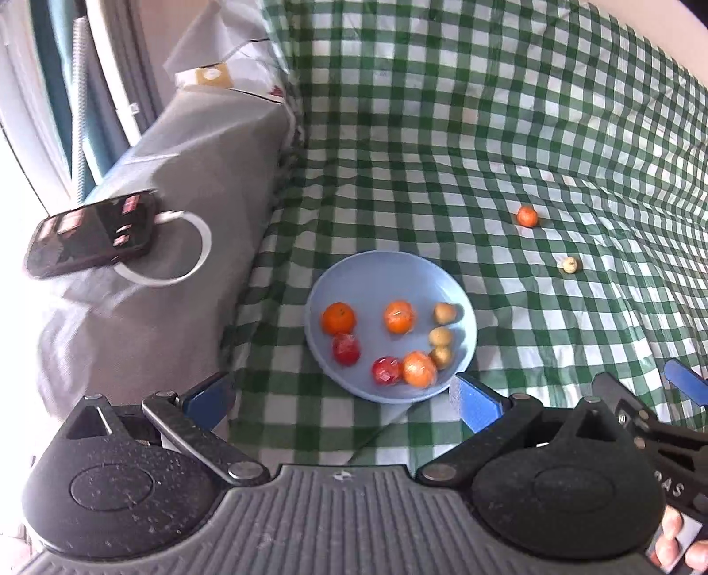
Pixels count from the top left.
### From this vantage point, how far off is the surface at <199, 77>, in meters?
Approx. 0.451 meters.

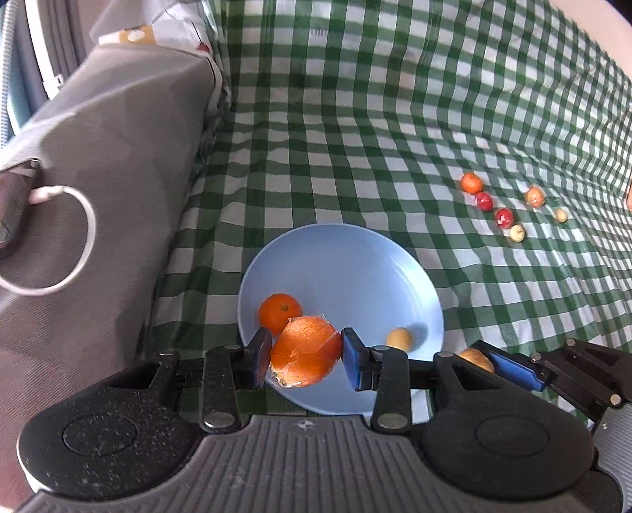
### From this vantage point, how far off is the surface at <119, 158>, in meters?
Approx. 0.189 meters.

